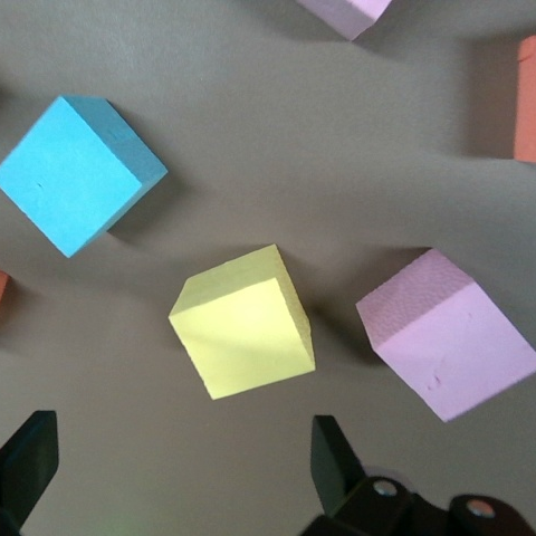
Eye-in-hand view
Prompt: Does the lilac-pink block located at (436, 328) need to move down or up in the image so that it reaches the light blue block located at (80, 166)?
Response: Up

Prompt: Toward the yellow block located at (237, 317), does the light blue block located at (80, 166) need to move up or down in the image?
Response: Down

Prompt: The light blue block located at (80, 166) narrower than 0.12 m? Yes or no?
Response: Yes

Prompt: Which way must the lilac-pink block located at (436, 328) move to reach the light blue block located at (80, 166), left or right?
Response: Left

